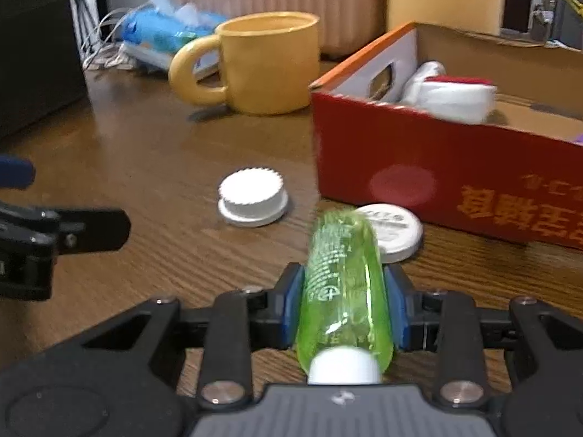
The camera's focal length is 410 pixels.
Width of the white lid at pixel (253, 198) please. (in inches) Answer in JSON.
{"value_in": 1.6}
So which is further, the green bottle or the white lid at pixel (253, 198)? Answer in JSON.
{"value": "white lid"}
